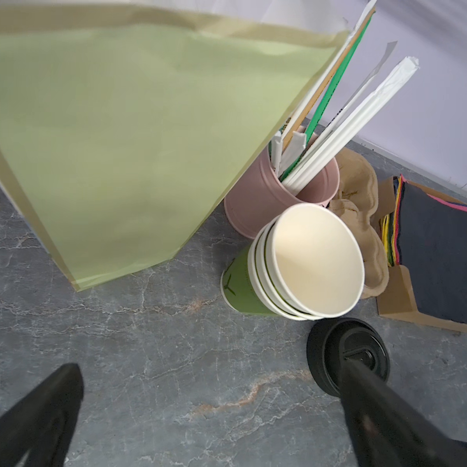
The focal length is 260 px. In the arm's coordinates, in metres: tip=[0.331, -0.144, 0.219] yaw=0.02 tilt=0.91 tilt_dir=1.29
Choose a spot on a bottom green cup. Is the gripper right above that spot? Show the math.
Bottom green cup: pixel (237, 290)
Spot straight below the gripper: (132, 359)
Gap right in the picture: about 0.101 m
Gap up in the picture: about 0.063 m
Picture right, in the arm's axes = (cos(yaw), sin(yaw)) = (cos(0.02), sin(0.02)) = (1.000, 0.020)
Picture up, in the arm's axes = (-sin(yaw), cos(yaw)) = (-0.020, 1.000)
Move = gap right * picture right + gap up * picture up = 0.101 * (1.000, 0.020) + 0.063 * (-0.020, 1.000) = (0.100, 0.065) m
Target = tip + move = (0.331, -0.144) + (0.100, 0.065) = (0.431, -0.079) m
Distance to move = sqrt(0.100^2 + 0.065^2) = 0.119 m
Lined up (within 0.02 m)? 0.119 >= 0.02, so no
